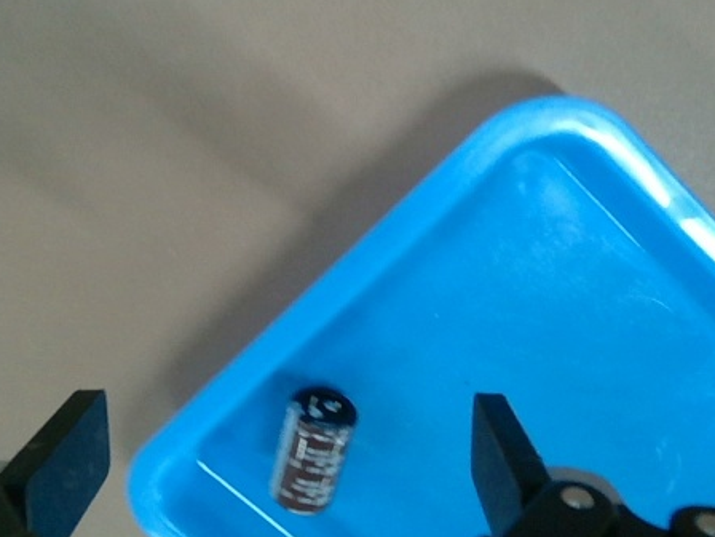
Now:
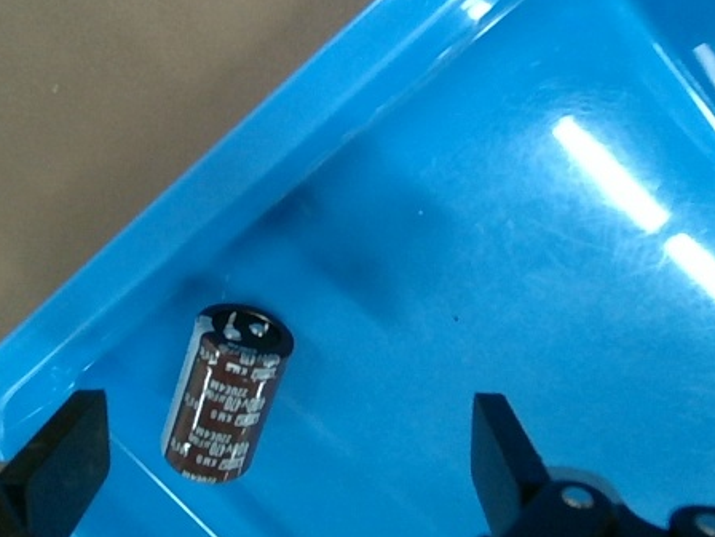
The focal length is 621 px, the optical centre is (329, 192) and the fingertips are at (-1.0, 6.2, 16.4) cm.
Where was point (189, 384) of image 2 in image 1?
[289, 450]
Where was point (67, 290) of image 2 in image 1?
[205, 391]
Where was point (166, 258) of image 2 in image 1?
[273, 362]
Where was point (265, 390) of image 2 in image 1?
[342, 450]
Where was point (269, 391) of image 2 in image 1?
[345, 450]
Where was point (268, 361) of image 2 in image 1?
[343, 430]
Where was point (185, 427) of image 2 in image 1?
[289, 479]
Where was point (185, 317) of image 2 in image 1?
[278, 400]
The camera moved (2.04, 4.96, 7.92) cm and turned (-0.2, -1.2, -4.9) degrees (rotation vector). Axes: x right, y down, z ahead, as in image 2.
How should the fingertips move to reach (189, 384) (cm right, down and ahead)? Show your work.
Same point in image 1: (289, 450)
Lens distortion: small
Corrected for the turn = (289, 450) rotated by (0.2, 1.2, 4.9) degrees = (280, 443)
Shift in x = 280 - 189 = 91 px
Pixels from centre = 280 - 329 = -49 px
Depth = (focal length * move right - pixels from centre * move ahead) / shift = (621 * 2.04 - (-49) * 7.92) / 91 = (1266.84 - (-388.08)) / 91 = 1654.92 / 91 = 18.2 cm
Right of the camera = (x - centre x) * depth / focal length = (189 - 329) * 18.2 / 621 = -4.1 cm
Down from the camera = (y - centre y) * depth / focal length = (384 - 192) * 18.2 / 621 = 5.6 cm
From the fingertips = (right, down, depth) - fingertips = (-4.1, 5.6, 18.2) - (-1.0, 6.2, 16.4) = (-3.1, -0.6, 1.8) cm
Between the fingers? no
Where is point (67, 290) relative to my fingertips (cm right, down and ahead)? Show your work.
Same point in image 1: (205, 391)
Lens distortion: small
Corrected for the turn = (205, 391) rotated by (0.2, 1.2, 4.9) degrees = (202, 377)
Shift in x = 202 - 67 = 135 px
Pixels from centre = 202 - 329 = -127 px
Depth = (focal length * move right - pixels from centre * move ahead) / shift = (621 * 2.04 - (-127) * 7.92) / 135 = (1266.84 - (-1005.84)) / 135 = 2272.68 / 135 = 16.8 cm
Right of the camera = (x - centre x) * depth / focal length = (67 - 329) * 16.8 / 621 = -7.1 cm
Down from the camera = (y - centre y) * depth / focal length = (290 - 192) * 16.8 / 621 = 2.7 cm
From the fingertips = (right, down, depth) - fingertips = (-7.1, 2.7, 16.8) - (-1.0, 6.2, 16.4) = (-6.1, -3.5, 0.4) cm
Between the fingers? no
